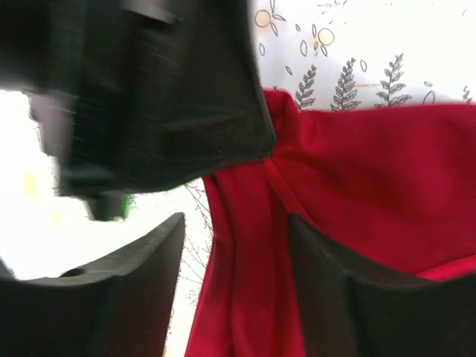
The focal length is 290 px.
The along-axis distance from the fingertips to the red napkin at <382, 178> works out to 0.5 centimeters.
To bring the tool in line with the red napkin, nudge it right.
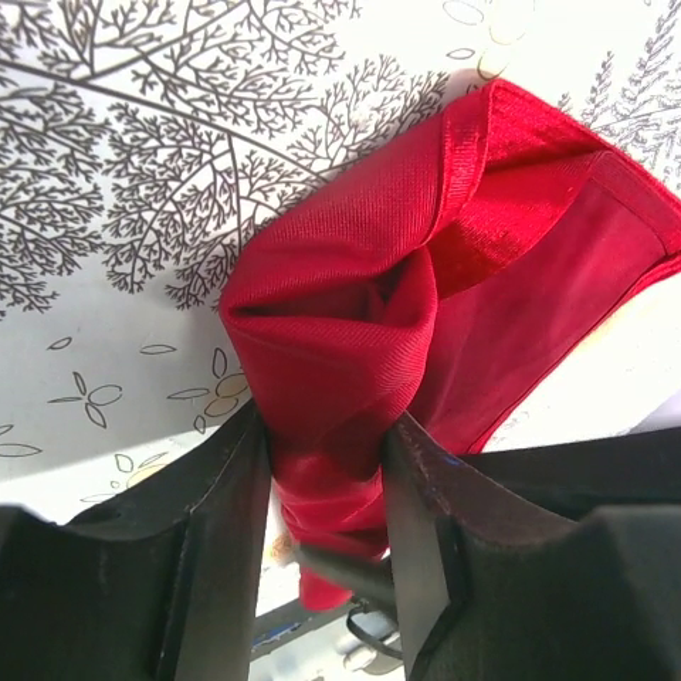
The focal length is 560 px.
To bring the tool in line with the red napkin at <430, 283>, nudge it right.
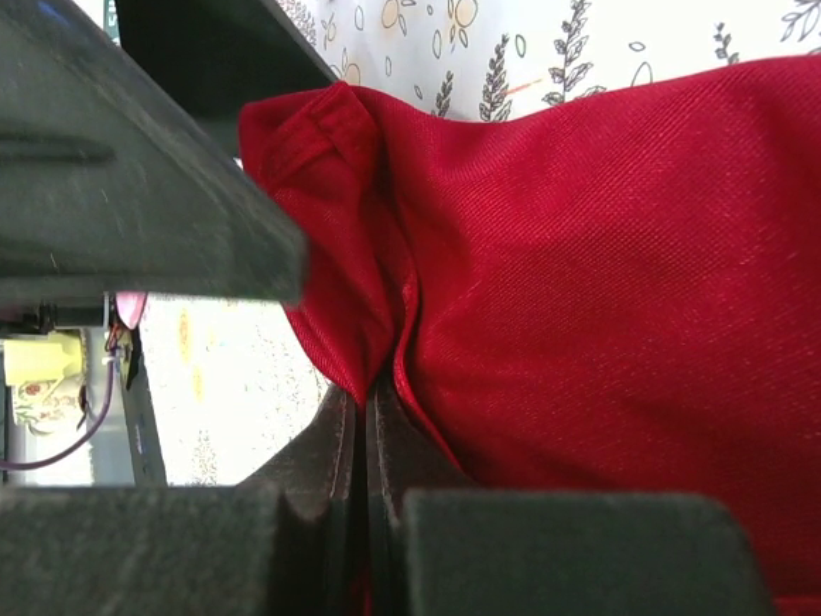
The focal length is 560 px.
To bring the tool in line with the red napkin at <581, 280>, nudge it right.
